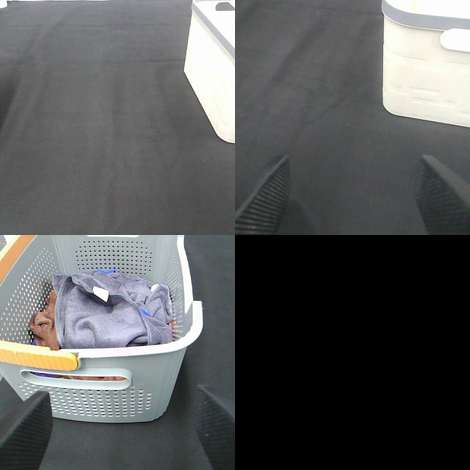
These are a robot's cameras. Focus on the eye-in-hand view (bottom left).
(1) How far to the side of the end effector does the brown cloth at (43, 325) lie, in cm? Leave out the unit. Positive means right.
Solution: -12.5
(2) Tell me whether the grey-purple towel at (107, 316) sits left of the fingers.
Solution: Yep
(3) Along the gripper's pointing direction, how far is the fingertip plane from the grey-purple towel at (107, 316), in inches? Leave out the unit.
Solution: 12.4
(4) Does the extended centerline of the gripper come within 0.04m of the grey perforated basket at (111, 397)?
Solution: Nope
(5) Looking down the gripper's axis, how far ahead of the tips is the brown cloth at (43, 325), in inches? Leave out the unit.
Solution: 11.5
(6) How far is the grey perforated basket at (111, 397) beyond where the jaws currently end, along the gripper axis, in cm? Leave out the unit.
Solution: 15.2
